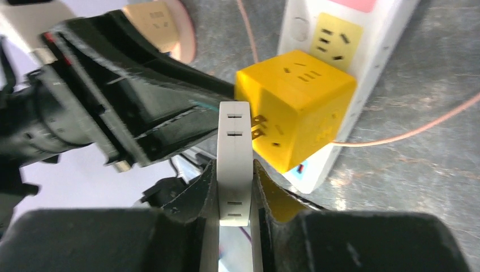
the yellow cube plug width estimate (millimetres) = 63
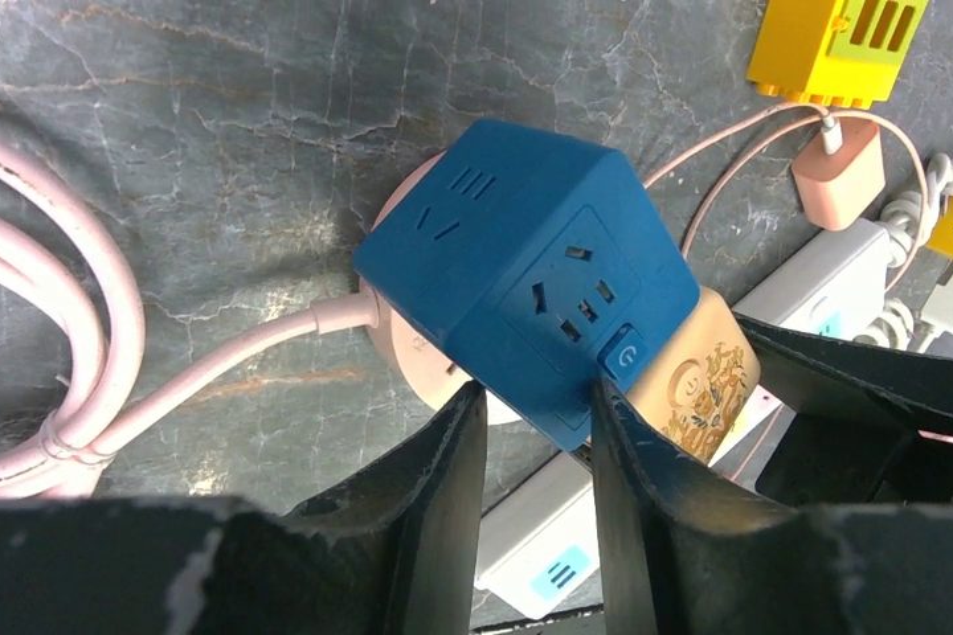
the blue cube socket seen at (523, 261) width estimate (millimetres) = 75
